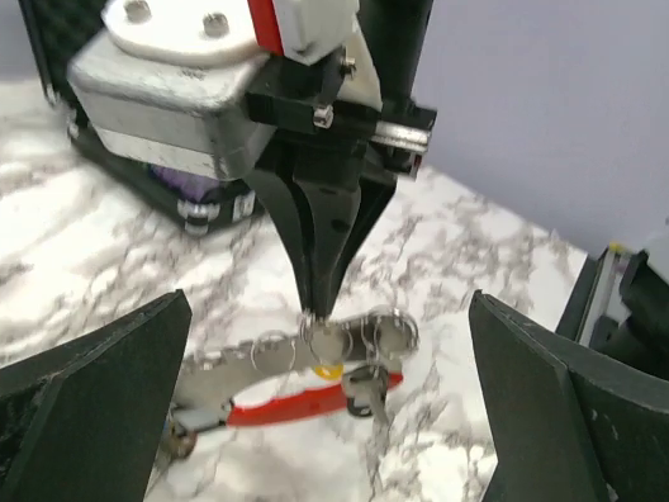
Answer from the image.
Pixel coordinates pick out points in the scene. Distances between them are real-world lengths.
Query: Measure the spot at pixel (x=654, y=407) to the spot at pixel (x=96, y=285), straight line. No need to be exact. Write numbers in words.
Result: Forty-one centimetres
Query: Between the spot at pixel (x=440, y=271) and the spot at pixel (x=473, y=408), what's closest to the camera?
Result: The spot at pixel (x=473, y=408)
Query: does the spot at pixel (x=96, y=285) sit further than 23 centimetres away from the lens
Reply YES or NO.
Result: YES
